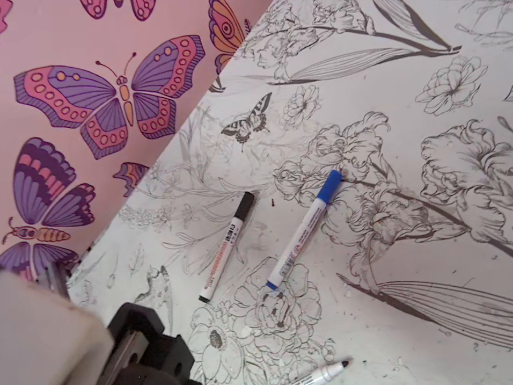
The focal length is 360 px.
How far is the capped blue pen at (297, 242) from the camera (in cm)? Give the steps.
Actual size ≈ 14.1 cm
Endpoints: (270, 290), (340, 170)
Apparent size = sqrt((340 - 270)^2 + (290 - 170)^2) = 139 px
Depth = focal length * actual size / apparent size = 360 * 14.1 / 139 = 36.5 cm
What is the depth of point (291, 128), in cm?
46.5
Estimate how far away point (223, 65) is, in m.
0.676
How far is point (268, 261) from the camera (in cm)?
41.2
